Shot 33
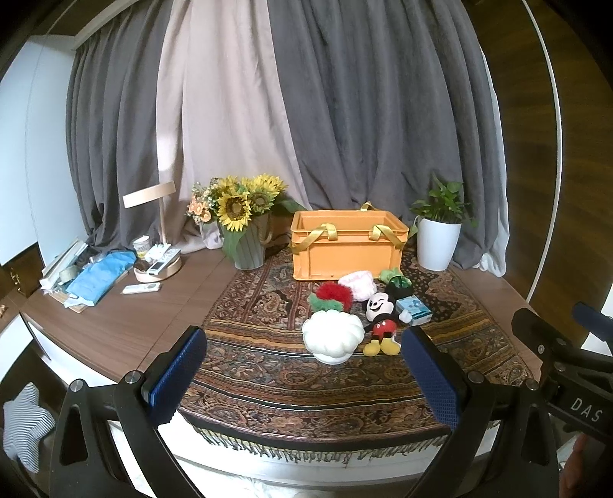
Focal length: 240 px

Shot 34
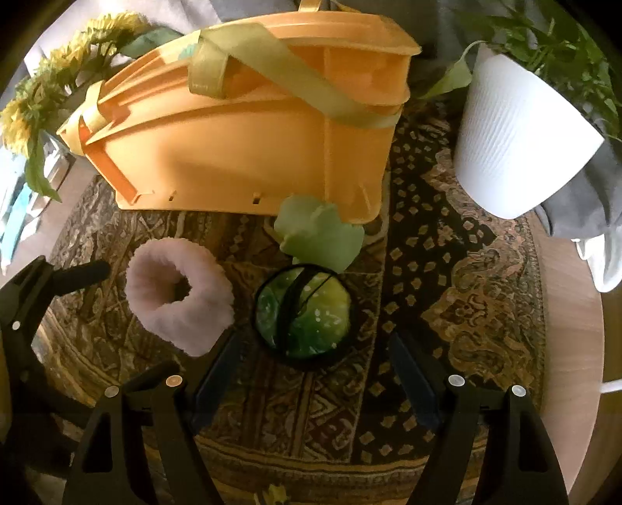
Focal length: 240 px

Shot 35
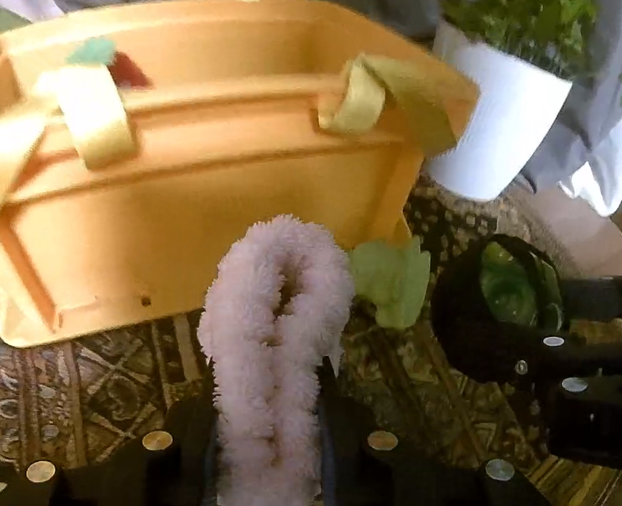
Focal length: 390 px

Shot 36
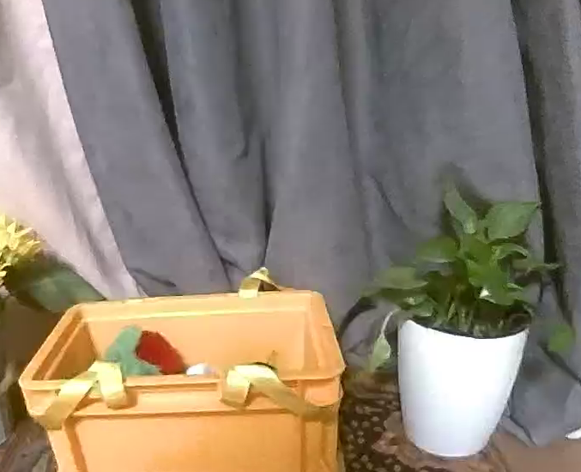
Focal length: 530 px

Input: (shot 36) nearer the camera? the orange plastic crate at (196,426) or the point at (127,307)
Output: The closer one is the orange plastic crate at (196,426).
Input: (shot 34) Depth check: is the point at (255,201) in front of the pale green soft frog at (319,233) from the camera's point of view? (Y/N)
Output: N.
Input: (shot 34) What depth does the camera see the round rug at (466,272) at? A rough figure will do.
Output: Its depth is about 18 cm.
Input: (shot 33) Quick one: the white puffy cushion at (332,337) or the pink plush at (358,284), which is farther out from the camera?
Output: The pink plush.
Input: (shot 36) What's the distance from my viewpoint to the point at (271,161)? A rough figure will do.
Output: It's roughly 62 cm from the lens.
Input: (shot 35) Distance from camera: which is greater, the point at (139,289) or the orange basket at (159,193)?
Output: I'd go with the point at (139,289).
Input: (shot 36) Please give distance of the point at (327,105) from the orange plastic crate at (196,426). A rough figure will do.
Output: Roughly 34 cm.
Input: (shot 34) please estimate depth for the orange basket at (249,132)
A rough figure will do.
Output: Maybe 13 cm.
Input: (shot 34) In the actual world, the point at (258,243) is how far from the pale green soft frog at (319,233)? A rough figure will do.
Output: They're about 7 cm apart.
